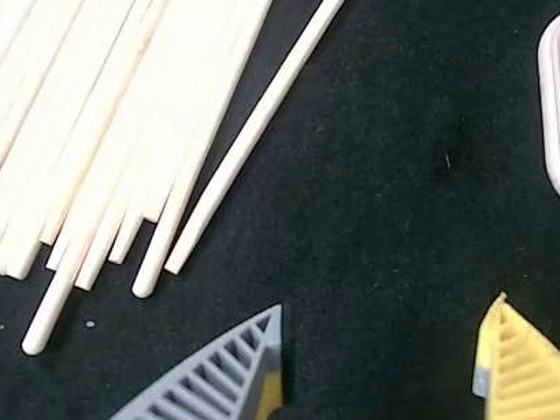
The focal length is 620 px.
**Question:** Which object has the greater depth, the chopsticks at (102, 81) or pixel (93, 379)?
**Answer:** The chopsticks at (102, 81)

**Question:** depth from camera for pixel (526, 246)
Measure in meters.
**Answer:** 0.168 meters

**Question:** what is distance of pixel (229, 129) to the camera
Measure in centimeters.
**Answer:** 19.6 centimeters

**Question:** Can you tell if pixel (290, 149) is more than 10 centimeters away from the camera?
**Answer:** Yes

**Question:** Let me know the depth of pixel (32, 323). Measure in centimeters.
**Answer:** 18.2 centimeters

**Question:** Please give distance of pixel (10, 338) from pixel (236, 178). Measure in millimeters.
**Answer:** 78 millimeters

